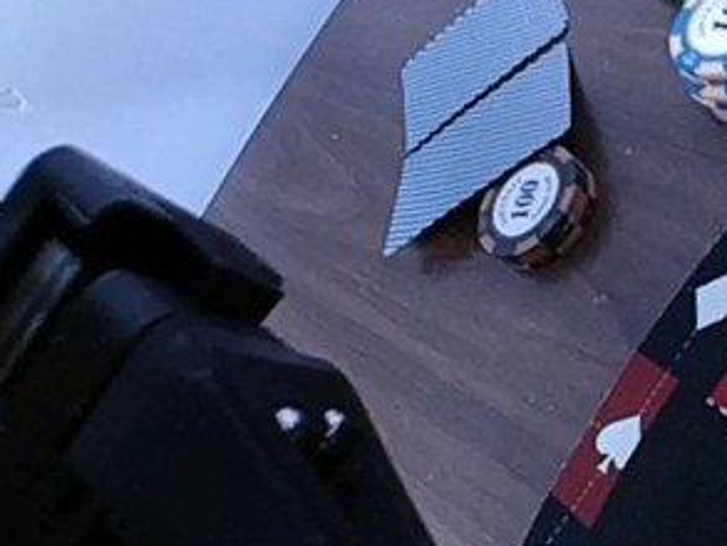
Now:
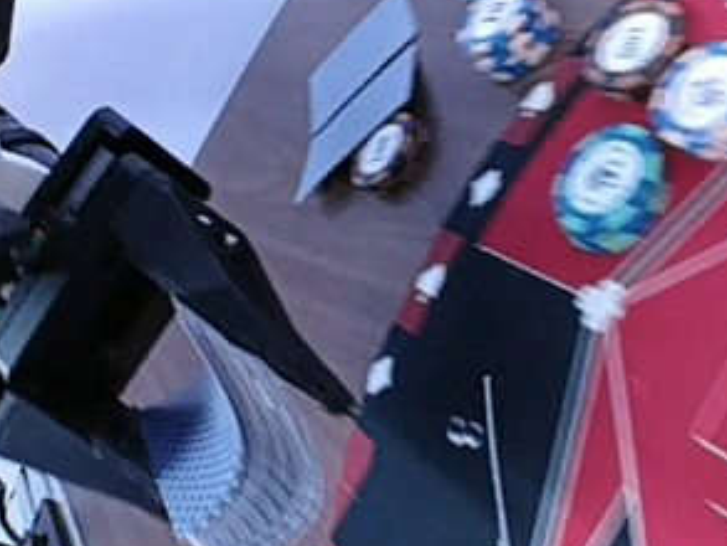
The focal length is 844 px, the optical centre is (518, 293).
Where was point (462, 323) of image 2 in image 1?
[681, 530]
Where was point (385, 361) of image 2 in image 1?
out of view
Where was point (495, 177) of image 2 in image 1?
out of view
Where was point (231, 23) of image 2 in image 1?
out of view
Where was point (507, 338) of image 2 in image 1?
out of view
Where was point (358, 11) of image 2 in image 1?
out of view
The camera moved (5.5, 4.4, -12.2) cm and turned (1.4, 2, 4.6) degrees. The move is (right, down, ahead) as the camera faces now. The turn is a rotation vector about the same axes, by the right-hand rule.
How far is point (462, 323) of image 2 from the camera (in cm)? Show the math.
In image 1: (681, 530)
Lens distortion: too large to triangulate
Depth ~ 30.4 cm
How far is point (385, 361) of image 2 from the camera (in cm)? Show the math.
In image 1: out of view, so can't triangulate
Depth ~ 32.6 cm
